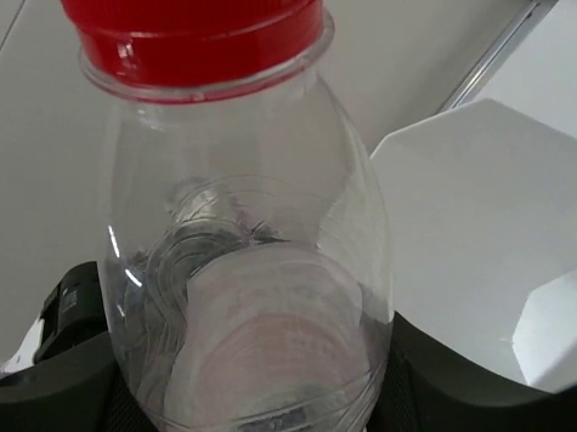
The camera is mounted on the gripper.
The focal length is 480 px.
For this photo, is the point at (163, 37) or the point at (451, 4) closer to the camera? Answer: It's the point at (163, 37).
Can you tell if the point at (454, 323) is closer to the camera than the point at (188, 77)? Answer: No.
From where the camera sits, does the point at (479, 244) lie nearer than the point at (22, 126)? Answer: Yes.
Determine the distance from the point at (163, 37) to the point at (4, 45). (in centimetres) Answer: Roughly 56.5 centimetres in a straight line.
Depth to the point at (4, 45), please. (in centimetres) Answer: Roughly 52.7 centimetres from the viewpoint.
